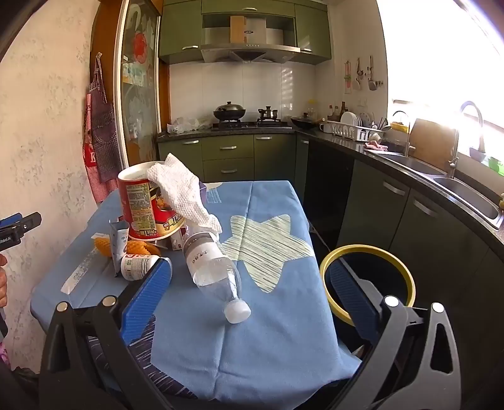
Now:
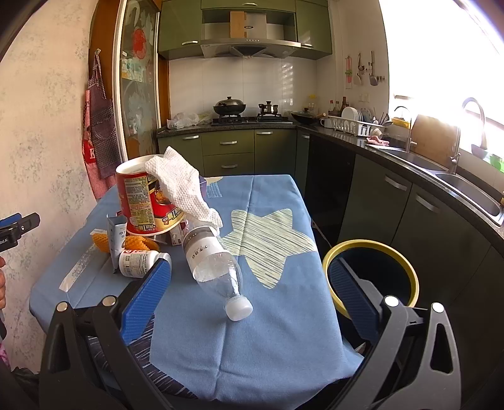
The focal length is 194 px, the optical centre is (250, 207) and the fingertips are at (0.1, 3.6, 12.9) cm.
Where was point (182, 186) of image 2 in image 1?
[183, 192]
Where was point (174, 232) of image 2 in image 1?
[175, 238]
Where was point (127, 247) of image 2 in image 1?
[128, 252]
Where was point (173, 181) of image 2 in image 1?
[174, 188]
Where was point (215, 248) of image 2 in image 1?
[215, 253]
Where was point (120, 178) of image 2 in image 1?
[122, 184]
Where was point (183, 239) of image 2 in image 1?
[184, 244]
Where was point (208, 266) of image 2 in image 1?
[208, 271]
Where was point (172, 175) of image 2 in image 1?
[173, 182]
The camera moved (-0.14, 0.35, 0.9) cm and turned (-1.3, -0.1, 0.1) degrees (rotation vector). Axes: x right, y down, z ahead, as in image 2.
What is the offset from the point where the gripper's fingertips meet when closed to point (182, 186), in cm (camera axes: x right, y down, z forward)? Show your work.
Same point in image 1: (183, 192)
Lens distortion: small
Without the rotation = (183, 192) rotated by (1.3, 0.1, -0.1) degrees = (183, 188)
Disparity in y = 188 − 186 = 2 px, too small to triangulate
Depth by eye ≈ 30.2 cm
Right of the camera ≈ -11.1 cm
Down from the camera ≈ -3.4 cm
Offset = (right, down, depth) − fingertips = (-11.1, -3.4, 30.2) − (0.1, 3.6, 12.9) = (-11.2, -7.0, 17.3) cm
Is that point where the fingertips would close? no
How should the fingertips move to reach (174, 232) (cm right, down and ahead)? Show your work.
Same point in image 1: (175, 238)
Lens distortion: small
Without the rotation = (175, 238) rotated by (1.3, 0.1, -0.1) degrees = (176, 234)
Disparity in x = 176 − 174 = 2 px, too small to triangulate
Depth by eye ≈ 33.7 cm
Right of the camera ≈ -14.0 cm
Down from the camera ≈ 4.8 cm
Offset = (right, down, depth) − fingertips = (-14.0, 4.8, 33.7) − (0.1, 3.6, 12.9) = (-14.1, 1.2, 20.8) cm
Is that point where the fingertips would close? no
